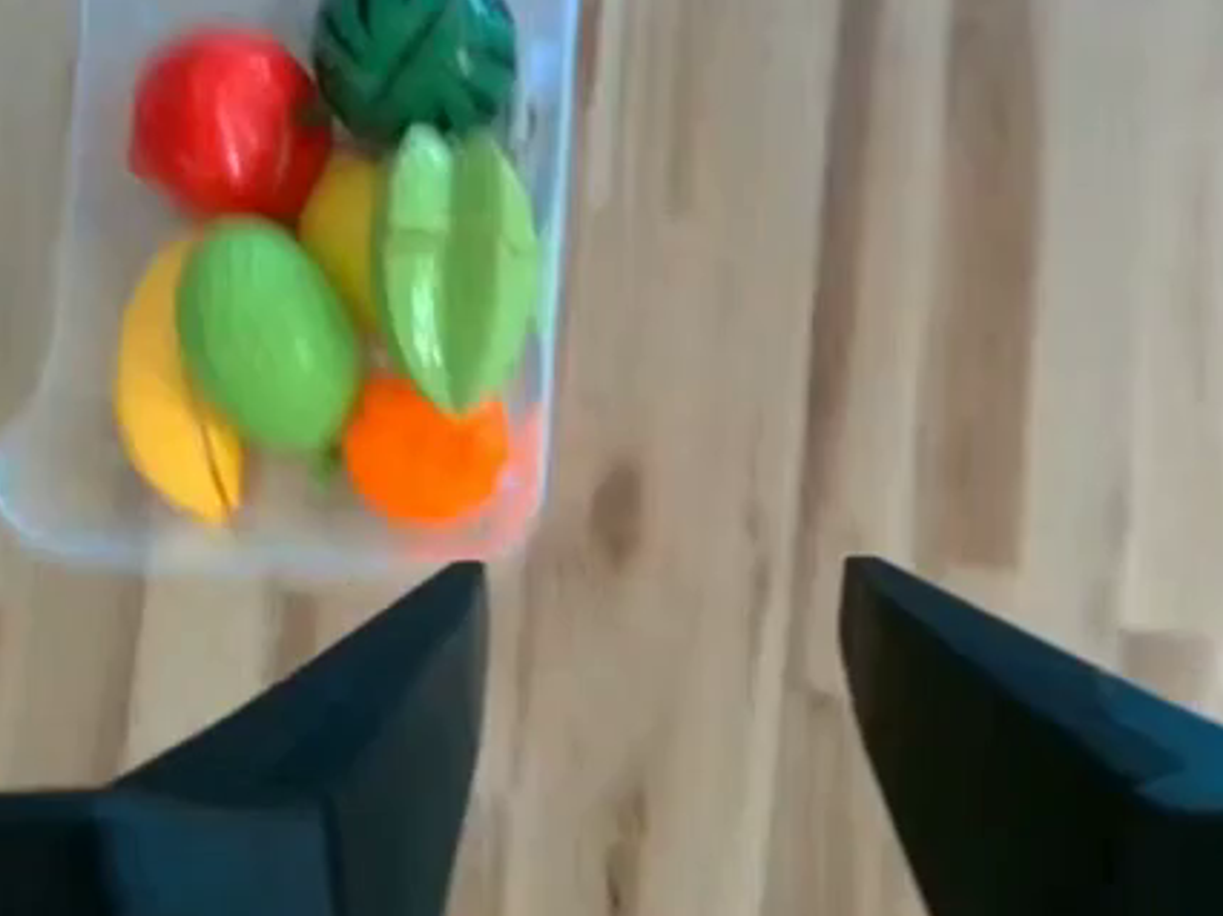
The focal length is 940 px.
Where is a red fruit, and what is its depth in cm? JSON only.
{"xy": [222, 116], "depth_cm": 27.4}
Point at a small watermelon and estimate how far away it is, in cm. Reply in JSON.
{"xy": [417, 35], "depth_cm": 27.8}
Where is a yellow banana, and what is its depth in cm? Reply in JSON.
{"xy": [167, 412], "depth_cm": 26.9}
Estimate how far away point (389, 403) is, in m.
0.281
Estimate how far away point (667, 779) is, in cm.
34.8
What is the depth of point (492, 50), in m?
0.286
